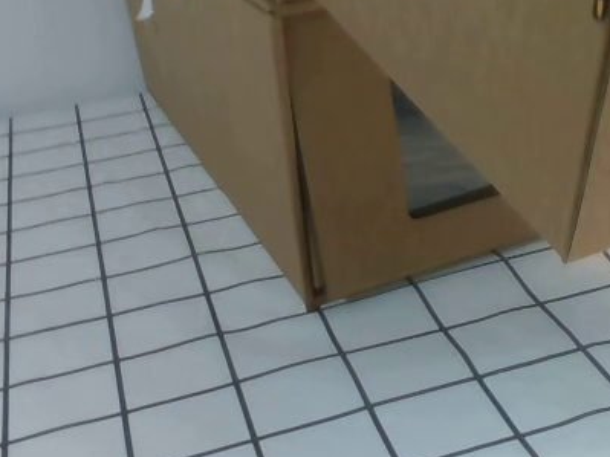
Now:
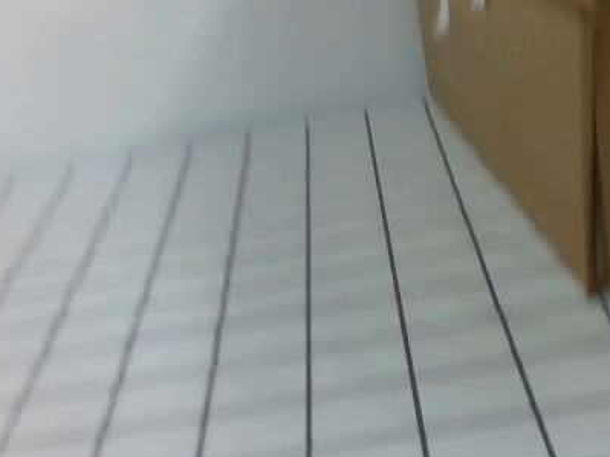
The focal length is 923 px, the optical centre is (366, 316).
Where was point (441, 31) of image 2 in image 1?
[146, 21]
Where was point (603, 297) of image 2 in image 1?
[321, 310]
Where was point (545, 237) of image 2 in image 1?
[265, 246]
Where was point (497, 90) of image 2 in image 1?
[207, 91]
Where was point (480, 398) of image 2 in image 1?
[198, 432]
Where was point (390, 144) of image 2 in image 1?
[102, 139]
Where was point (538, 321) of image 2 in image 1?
[259, 340]
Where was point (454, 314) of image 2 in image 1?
[171, 335]
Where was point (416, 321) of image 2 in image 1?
[130, 346]
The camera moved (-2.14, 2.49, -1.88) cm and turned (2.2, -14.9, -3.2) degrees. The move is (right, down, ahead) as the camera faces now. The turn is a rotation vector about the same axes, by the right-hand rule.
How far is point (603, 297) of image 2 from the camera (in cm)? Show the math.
Match in image 1: (321, 310)
Lens distortion: small
Without the rotation = (321, 310) rotated by (-2.2, 14.9, 3.2) degrees = (563, 350)
Parallax in y = 350 - 297 = 53 px
Pixels from centre = 350 - 316 = 34 px
Depth = (focal length · move down - pixels from centre · move ahead) / parallax = (923 · 2.49 - 34 · (-1.88)) / 53 = (2298.27 - (-63.92)) / 53 = 2362.19 / 53 = 44.6 cm
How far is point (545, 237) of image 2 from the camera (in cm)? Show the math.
Match in image 1: (265, 246)
Lens distortion: small
Without the rotation = (265, 246) rotated by (-2.2, 14.9, 3.2) degrees = (509, 283)
Parallax in y = 283 - 237 = 46 px
Pixels from centre = 283 - 316 = -33 px
Depth = (focal length · move down - pixels from centre · move ahead) / parallax = (923 · 2.49 - (-33) · (-1.88)) / 46 = (2298.27 - 62.04) / 46 = 2236.23 / 46 = 48.6 cm
